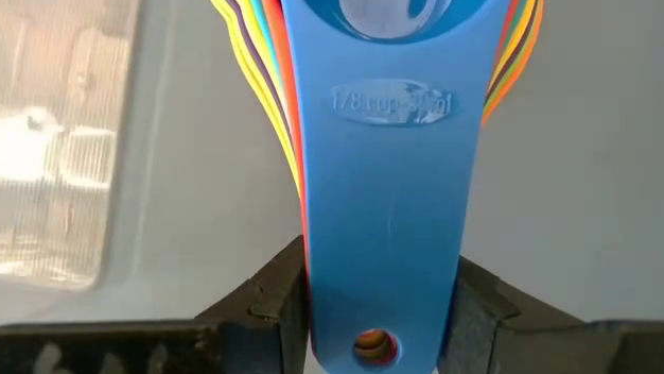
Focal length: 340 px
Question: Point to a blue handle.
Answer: (383, 240)

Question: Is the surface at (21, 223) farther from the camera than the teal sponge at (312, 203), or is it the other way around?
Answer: I can't see the teal sponge here.

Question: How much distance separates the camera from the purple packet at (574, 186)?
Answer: I'd need a view that shows the purple packet, and this one doesn't.

